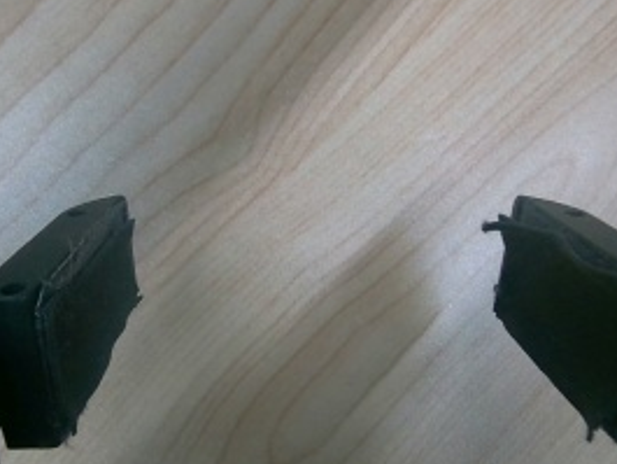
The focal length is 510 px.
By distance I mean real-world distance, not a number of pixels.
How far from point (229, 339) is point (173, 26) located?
0.076 meters

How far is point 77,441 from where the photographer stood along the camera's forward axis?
10.8 centimetres

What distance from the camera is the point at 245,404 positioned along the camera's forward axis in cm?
11.4

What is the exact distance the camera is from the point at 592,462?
0.122m

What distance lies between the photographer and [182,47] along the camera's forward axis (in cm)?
12.1

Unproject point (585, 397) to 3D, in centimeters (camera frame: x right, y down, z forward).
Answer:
(3.6, 2.2, 6.7)

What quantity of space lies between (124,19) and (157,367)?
83mm

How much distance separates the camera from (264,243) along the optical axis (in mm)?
118

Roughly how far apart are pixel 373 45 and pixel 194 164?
0.053 m

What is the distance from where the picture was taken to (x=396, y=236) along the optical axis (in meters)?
0.123

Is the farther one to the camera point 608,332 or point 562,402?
point 562,402

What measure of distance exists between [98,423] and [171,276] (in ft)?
0.118

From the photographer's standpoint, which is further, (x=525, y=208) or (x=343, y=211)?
(x=343, y=211)

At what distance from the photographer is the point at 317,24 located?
0.126m

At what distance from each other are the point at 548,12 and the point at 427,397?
0.337 ft

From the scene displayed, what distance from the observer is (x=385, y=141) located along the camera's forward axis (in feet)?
0.410

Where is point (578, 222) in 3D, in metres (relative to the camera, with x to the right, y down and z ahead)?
(0.038, -0.001, 0.073)

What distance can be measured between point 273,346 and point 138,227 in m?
0.041

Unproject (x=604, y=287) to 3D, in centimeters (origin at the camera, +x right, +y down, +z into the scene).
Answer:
(3.6, 0.7, 6.3)

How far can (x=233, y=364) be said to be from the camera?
11.4 centimetres

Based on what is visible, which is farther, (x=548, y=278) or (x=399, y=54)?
(x=399, y=54)
